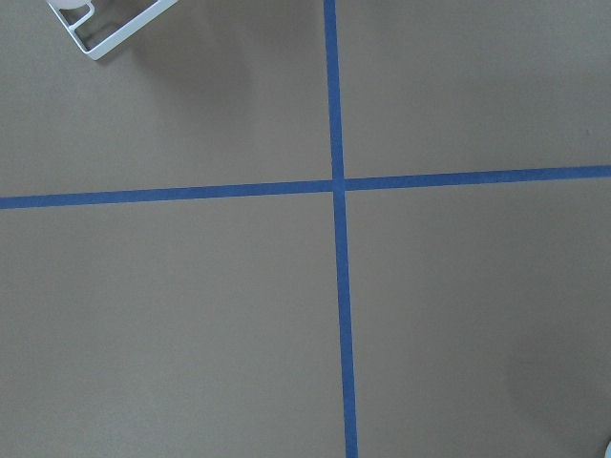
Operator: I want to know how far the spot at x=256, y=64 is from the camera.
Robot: It's roughly 14.8 inches from the lens.
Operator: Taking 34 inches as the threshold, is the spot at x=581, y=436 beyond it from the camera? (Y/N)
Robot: N
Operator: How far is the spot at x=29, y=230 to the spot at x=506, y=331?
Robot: About 16.3 inches apart.
